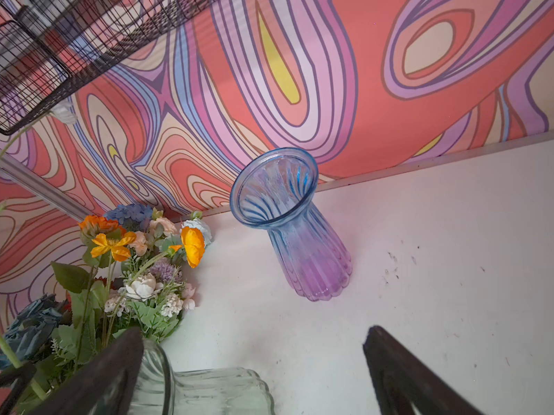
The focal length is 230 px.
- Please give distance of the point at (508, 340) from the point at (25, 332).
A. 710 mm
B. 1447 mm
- A.
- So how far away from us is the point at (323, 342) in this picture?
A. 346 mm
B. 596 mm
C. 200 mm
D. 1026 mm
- A.
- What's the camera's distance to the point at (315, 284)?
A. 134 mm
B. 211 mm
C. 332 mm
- C.
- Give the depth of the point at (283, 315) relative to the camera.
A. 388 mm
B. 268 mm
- A.
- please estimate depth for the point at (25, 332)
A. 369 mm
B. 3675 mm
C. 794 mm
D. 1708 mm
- A.
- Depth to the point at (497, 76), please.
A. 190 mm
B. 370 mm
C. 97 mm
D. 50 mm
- B.
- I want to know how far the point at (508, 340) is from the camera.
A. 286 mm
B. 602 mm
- A.
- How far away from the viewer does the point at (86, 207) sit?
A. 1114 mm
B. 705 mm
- B.
